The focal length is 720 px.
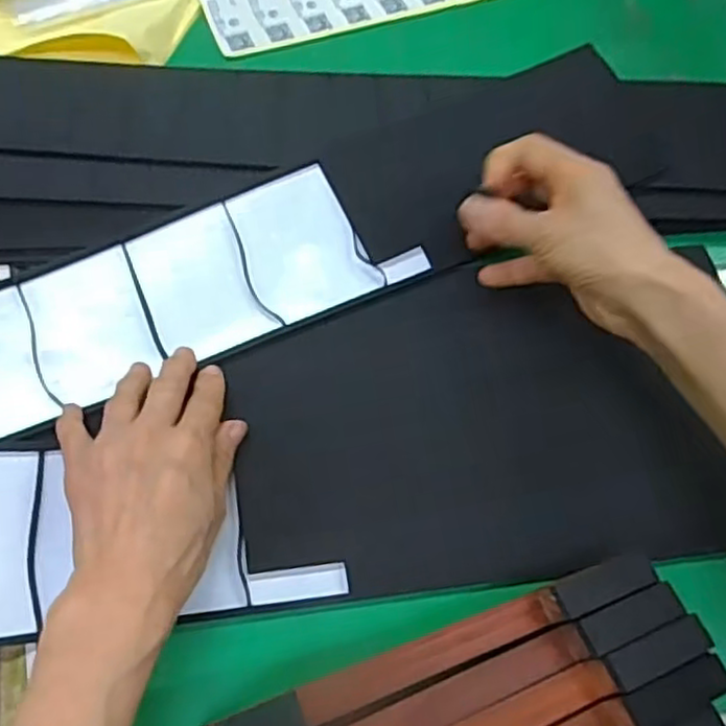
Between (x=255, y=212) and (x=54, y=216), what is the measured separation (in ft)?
0.402

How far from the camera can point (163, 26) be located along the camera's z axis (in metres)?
0.505

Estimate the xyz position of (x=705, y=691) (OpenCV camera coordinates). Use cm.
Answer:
(13.8, 13.3, 30.4)

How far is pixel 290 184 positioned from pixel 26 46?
0.219m

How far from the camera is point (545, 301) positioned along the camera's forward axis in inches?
16.57

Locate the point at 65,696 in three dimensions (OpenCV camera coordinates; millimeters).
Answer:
(-107, 119, 249)

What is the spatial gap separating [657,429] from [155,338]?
276 mm

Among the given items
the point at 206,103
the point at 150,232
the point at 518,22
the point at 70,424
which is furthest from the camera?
the point at 518,22

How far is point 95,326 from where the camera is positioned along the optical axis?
0.399 m

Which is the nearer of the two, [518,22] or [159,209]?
[159,209]

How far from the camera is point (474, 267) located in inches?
16.88

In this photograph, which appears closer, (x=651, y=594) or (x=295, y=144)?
(x=651, y=594)

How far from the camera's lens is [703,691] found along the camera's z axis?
11.96 inches

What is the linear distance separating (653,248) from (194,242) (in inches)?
9.61

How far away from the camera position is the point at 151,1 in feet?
1.677

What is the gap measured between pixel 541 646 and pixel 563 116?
32.9 centimetres

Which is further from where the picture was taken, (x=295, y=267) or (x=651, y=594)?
(x=295, y=267)

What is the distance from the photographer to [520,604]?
0.317 meters

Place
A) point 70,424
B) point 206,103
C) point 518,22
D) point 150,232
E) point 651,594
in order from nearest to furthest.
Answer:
point 651,594 → point 70,424 → point 150,232 → point 206,103 → point 518,22

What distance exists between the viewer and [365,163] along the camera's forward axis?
459 mm

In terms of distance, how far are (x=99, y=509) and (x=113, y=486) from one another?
0.037 ft

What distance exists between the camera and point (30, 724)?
243 mm

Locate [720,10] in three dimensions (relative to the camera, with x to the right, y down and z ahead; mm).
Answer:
(265, -263, 572)
